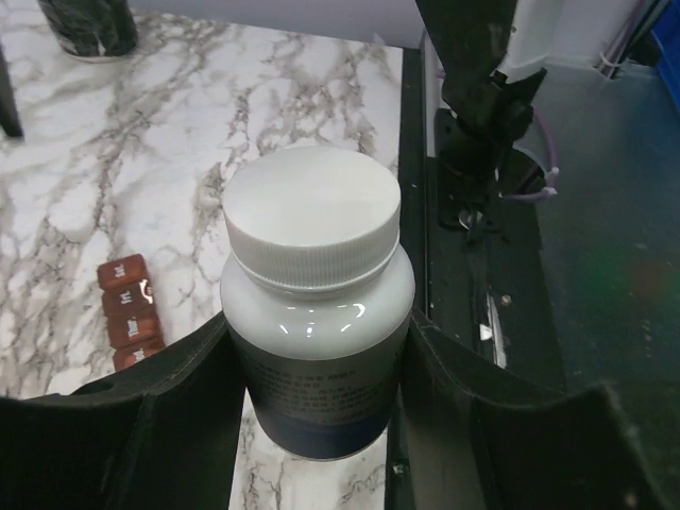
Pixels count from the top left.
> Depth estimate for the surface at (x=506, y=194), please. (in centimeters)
49.2
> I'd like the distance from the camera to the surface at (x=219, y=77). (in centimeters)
56.2
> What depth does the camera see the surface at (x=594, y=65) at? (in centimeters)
66.2
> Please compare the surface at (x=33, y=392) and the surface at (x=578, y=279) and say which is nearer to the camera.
surface at (x=33, y=392)
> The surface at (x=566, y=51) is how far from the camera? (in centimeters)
66.3
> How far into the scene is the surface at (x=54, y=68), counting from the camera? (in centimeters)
54.0
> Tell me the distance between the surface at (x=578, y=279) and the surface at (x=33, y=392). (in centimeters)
51.1
